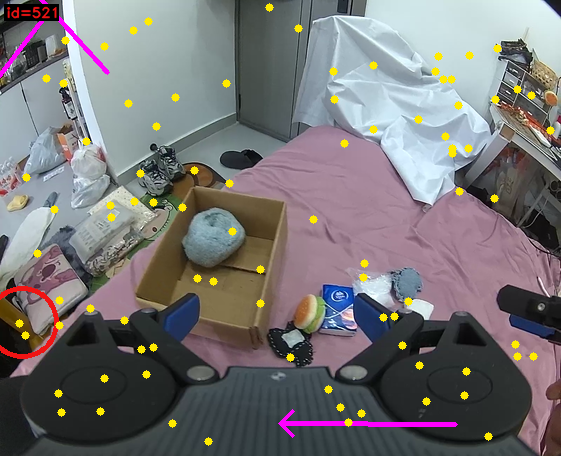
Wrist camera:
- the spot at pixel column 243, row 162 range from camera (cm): 129.4
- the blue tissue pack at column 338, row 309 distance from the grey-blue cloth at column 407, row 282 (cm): 12.6
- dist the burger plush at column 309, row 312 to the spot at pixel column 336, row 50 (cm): 72.1
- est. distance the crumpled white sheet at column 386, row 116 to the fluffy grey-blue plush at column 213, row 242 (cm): 65.5
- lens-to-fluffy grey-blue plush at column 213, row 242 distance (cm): 35.8
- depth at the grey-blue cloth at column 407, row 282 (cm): 37.1
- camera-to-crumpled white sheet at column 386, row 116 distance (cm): 69.2
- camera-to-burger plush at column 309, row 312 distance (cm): 31.9
